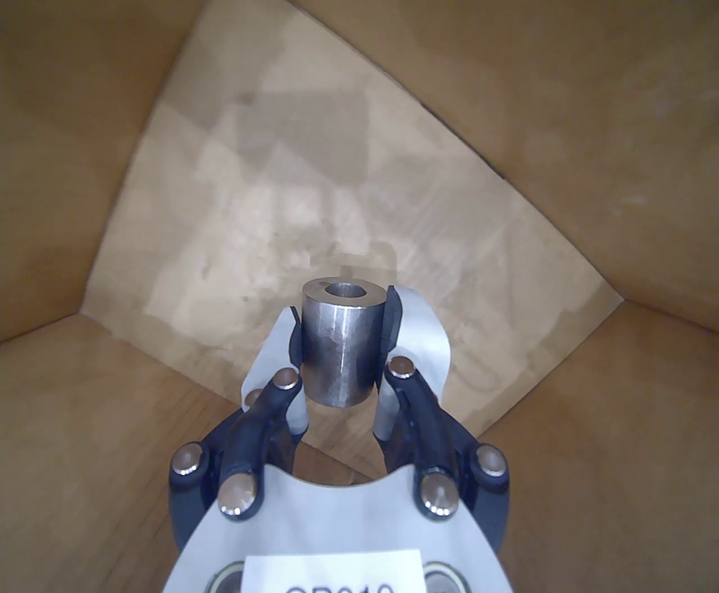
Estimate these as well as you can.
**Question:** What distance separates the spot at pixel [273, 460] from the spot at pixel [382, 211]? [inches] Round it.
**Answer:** 6 in

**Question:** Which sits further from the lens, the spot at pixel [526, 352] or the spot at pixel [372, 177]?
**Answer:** the spot at pixel [526, 352]

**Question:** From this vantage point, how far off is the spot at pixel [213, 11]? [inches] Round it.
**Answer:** 6 in

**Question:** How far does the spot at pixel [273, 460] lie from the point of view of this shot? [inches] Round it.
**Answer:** 3 in

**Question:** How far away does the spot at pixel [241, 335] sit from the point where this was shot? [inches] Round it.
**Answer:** 9 in

